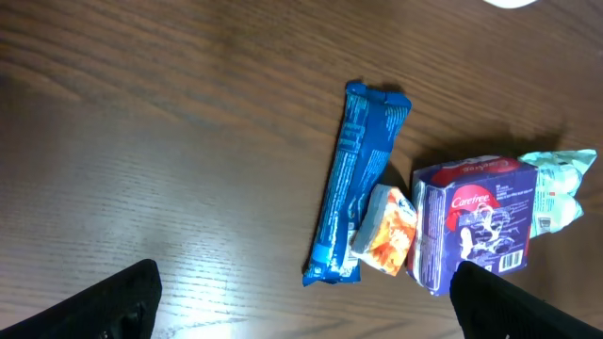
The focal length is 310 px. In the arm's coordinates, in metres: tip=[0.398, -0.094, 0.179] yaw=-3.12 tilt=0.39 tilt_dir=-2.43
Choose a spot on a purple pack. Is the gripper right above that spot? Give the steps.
Purple pack: at (477, 221)
Spot straight below the gripper: (237, 165)
Offset right in the image ≈ 0.213 m
Offset up in the image ≈ -0.052 m
Image right, in the arm's axes = (cos(yaw), sin(yaw)) = (cos(-3.12), sin(-3.12)) = (-1.000, -0.022)
Image up, in the arm's axes = (-sin(yaw), cos(yaw)) = (0.022, -1.000)
Move = offset right · image right + offset up · image up = 0.213 · (-1.000, -0.022) + (-0.052) · (0.022, -1.000) = (-0.214, 0.047) m
New position = tip + move = (0.398, -0.094) + (-0.214, 0.047) = (0.184, -0.047) m
Distance to move = √((-0.214)² + 0.047²) = 0.219 m
Lined up (within 0.02 m)? 0.219 ≥ 0.02, so no
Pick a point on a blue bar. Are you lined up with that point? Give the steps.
Blue bar: at (354, 188)
Spot straight below the gripper: (237, 165)
Offset right in the image ≈ 0.103 m
Offset up in the image ≈ -0.021 m
Image right, in the arm's axes = (cos(yaw), sin(yaw)) = (cos(-3.12), sin(-3.12)) = (-1.000, -0.022)
Image up, in the arm's axes = (-sin(yaw), cos(yaw)) = (0.022, -1.000)
Move = offset right · image right + offset up · image up = 0.103 · (-1.000, -0.022) + (-0.021) · (0.022, -1.000) = (-0.103, 0.019) m
New position = tip + move = (0.398, -0.094) + (-0.103, 0.019) = (0.295, -0.075) m
Distance to move = √((-0.103)² + 0.019²) = 0.105 m
Lined up (within 0.02 m)? 0.105 ≥ 0.02, so no
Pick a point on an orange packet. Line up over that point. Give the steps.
Orange packet: at (386, 233)
Spot straight below the gripper: (237, 165)
Offset right in the image ≈ 0.125 m
Offset up in the image ≈ -0.059 m
Image right, in the arm's axes = (cos(yaw), sin(yaw)) = (cos(-3.12), sin(-3.12)) = (-1.000, -0.022)
Image up, in the arm's axes = (-sin(yaw), cos(yaw)) = (0.022, -1.000)
Move = offset right · image right + offset up · image up = 0.125 · (-1.000, -0.022) + (-0.059) · (0.022, -1.000) = (-0.126, 0.056) m
New position = tip + move = (0.398, -0.094) + (-0.126, 0.056) = (0.272, -0.038) m
Distance to move = √((-0.126)² + 0.056²) = 0.138 m
Lined up to begin with (within 0.02 m)? 0.138 ≥ 0.02, so no
